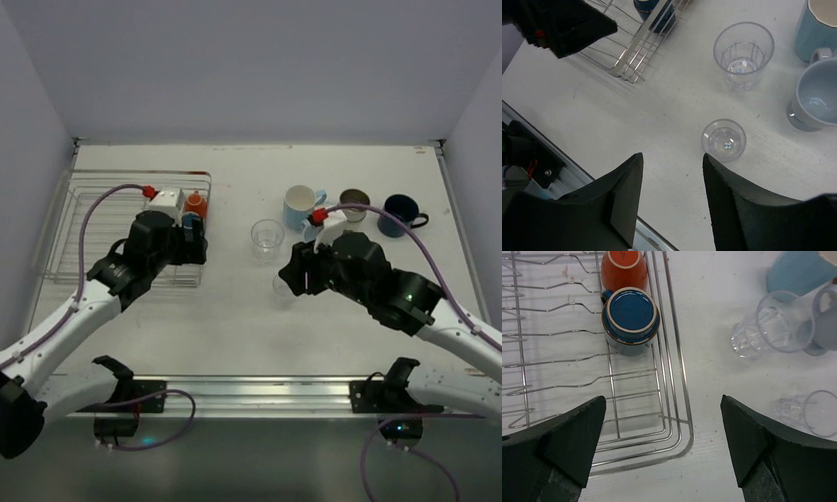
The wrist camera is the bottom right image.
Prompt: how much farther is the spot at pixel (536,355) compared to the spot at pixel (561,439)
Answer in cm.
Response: Roughly 19.4 centimetres.

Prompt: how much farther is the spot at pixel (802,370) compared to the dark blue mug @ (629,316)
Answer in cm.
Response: Roughly 14.4 centimetres.

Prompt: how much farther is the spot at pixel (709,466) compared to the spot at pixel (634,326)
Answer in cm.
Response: Roughly 10.0 centimetres.

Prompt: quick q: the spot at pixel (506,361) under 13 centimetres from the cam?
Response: No.

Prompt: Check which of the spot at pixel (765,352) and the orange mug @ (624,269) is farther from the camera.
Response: The spot at pixel (765,352).

